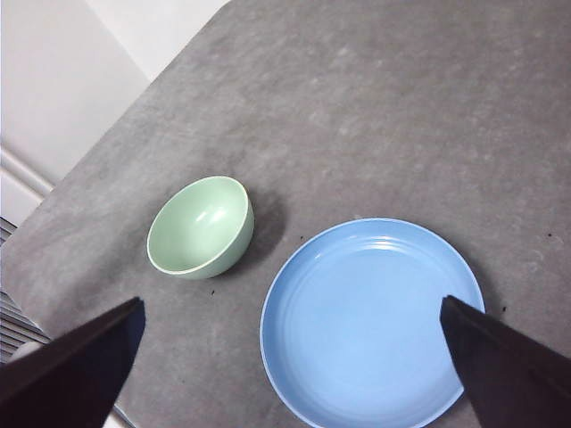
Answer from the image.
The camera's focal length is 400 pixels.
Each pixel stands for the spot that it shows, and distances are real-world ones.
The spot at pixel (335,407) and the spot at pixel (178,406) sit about 16.4cm from each other.
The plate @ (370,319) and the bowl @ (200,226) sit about 26.8cm from each other.
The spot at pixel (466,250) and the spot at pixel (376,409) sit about 16.4cm from each other.
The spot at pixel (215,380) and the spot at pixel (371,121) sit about 35.8cm from each other.
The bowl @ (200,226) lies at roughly 53.6cm from the camera.
